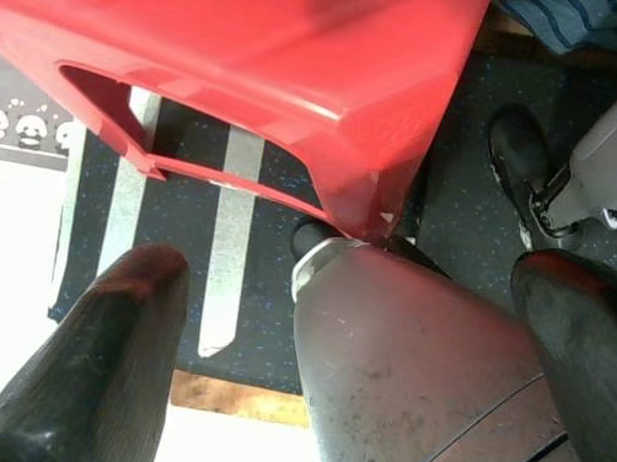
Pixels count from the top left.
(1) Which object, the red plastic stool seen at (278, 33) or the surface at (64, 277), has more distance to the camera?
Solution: The surface at (64, 277)
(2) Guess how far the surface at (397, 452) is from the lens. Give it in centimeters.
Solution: 10.8 centimeters
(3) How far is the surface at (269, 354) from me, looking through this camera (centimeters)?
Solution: 63.8 centimeters
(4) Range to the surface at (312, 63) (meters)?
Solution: 0.200 meters
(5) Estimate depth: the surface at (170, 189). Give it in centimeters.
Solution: 62.0 centimeters
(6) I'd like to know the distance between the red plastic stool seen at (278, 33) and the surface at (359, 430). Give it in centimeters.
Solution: 15.1 centimeters
